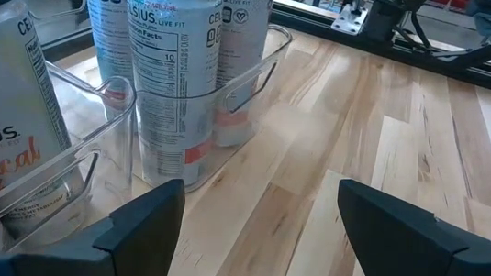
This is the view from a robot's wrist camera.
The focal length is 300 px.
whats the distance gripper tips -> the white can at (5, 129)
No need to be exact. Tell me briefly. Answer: approx 13 cm
